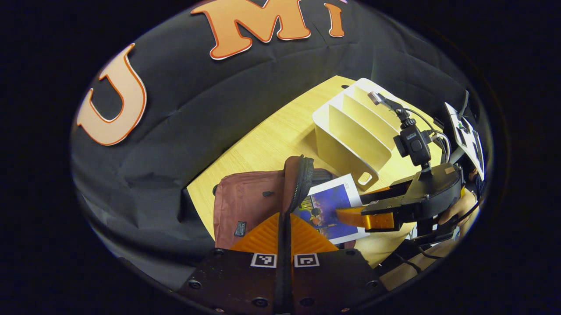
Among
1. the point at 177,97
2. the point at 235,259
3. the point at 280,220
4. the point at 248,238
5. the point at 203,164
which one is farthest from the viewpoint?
the point at 203,164

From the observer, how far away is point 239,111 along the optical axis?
1.363 feet

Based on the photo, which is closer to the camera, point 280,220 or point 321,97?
point 280,220

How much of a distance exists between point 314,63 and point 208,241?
990mm

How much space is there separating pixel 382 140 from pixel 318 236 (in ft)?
1.350

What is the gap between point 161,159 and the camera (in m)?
0.311

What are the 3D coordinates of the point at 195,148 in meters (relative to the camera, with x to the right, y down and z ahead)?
(-0.267, -0.043, 0.386)

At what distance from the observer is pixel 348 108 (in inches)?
14.81

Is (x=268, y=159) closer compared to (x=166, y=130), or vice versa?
(x=166, y=130)

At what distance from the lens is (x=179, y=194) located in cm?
43.4

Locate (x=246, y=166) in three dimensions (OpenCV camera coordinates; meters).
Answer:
(-0.116, 0.027, 0.482)

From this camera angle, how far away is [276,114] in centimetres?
57.4

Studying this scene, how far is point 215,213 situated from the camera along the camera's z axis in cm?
31.4

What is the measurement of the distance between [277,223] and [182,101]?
1.144ft

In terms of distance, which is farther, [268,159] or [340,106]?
[268,159]

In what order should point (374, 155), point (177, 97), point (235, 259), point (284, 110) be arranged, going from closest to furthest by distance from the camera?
point (235, 259) → point (177, 97) → point (374, 155) → point (284, 110)

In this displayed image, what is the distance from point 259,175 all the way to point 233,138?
0.233 metres

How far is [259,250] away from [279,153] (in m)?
0.426

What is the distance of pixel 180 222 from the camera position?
378mm

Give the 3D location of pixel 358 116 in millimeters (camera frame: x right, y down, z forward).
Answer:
(244, -155, 367)

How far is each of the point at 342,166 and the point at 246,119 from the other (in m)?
0.363

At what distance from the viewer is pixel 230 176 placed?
0.352 meters

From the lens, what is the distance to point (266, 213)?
31.1 centimetres
